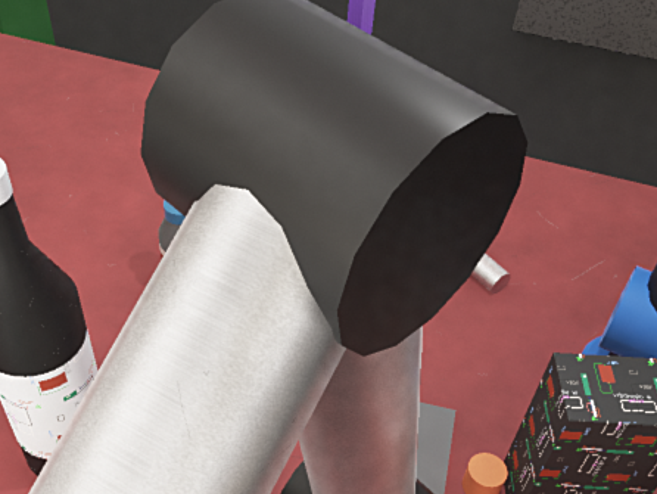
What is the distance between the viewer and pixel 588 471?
22.48 inches

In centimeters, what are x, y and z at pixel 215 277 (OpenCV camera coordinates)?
(-3.2, 0.9, 22.1)

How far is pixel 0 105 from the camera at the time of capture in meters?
1.017

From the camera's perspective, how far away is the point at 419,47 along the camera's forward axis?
2.457 meters

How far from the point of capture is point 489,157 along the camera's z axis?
234 millimetres

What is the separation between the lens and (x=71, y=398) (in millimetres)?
568

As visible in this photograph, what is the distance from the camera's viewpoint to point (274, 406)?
0.720ft

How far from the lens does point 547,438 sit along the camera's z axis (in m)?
0.566

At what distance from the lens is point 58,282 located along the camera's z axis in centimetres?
52.1

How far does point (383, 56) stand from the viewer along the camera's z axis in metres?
0.234
